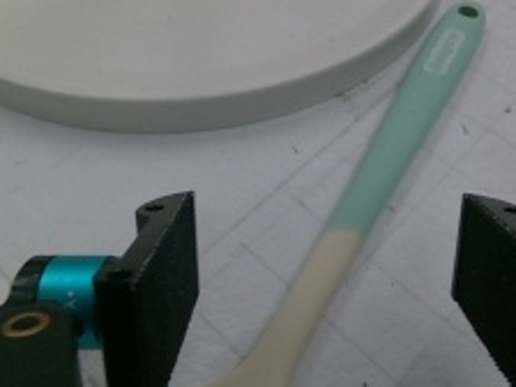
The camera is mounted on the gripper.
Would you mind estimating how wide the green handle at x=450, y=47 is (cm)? around 1.4 centimetres
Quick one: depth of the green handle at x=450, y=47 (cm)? around 16.3 centimetres
